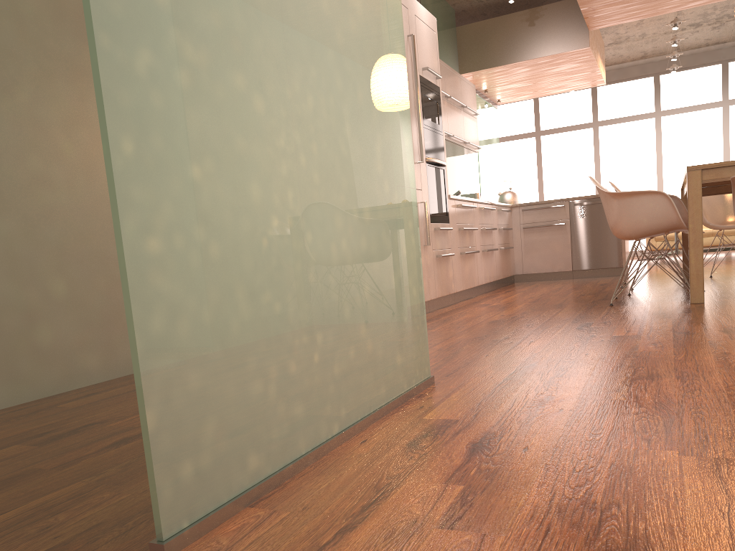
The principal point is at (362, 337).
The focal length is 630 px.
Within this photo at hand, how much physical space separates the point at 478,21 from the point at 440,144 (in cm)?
371

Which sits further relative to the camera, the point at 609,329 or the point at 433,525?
the point at 609,329

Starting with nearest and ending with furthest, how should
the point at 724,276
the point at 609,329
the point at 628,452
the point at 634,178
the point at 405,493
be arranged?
the point at 405,493, the point at 628,452, the point at 609,329, the point at 724,276, the point at 634,178

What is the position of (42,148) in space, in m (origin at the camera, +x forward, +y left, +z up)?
(2.64, 1.33, 0.79)

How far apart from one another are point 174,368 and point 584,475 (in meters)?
0.79

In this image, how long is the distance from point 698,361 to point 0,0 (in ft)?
9.66

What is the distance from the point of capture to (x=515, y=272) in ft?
24.1

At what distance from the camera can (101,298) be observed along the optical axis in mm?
2888

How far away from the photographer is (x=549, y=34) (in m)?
7.47

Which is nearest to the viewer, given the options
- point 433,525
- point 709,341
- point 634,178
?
point 433,525

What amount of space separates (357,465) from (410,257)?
86 cm

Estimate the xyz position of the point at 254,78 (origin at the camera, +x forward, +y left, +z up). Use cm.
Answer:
(130, 22, 53)

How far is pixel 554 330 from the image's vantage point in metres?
3.22

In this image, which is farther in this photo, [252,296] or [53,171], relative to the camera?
[53,171]

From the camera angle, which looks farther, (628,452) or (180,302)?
(628,452)

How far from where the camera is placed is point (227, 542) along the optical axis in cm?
107

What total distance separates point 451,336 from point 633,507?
2.28 m

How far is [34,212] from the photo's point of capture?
8.51ft

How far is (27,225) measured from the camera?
2564 millimetres

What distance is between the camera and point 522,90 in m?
9.08

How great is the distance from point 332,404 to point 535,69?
305 inches

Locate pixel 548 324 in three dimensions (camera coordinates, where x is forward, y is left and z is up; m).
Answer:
(3.46, -1.02, 0.07)

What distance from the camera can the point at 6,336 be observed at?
8.11 feet
